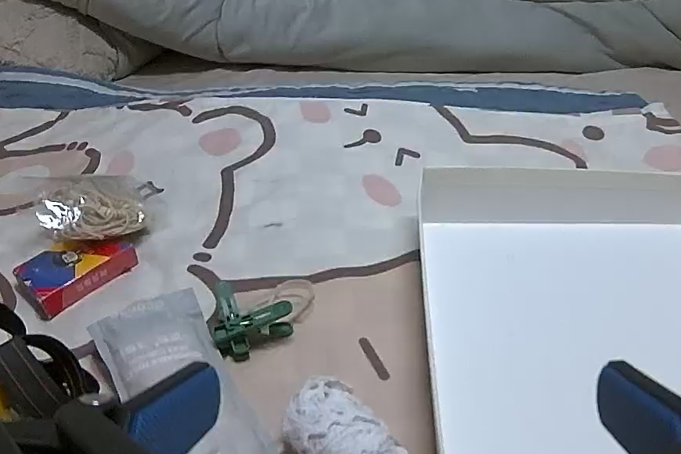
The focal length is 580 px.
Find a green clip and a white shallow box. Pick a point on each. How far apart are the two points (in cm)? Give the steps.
Green clip: pixel (237, 330), depth ≈ 34.0 cm
White shallow box: pixel (550, 274), depth ≈ 42.8 cm
Offset across the image ≈ 21.1 cm
Depth offset = 42.8 - 34.0 = 8.8 cm
Straight-line distance = √(offset across the image² + depth offset²) = √(21.1² + 8.8²) = 22.9 cm
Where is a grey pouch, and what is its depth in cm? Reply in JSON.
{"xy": [155, 337], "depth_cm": 32.2}
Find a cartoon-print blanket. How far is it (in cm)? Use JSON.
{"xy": [268, 189], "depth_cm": 49.4}
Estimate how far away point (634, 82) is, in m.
0.774
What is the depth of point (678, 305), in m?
0.402
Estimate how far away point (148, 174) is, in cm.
50.5
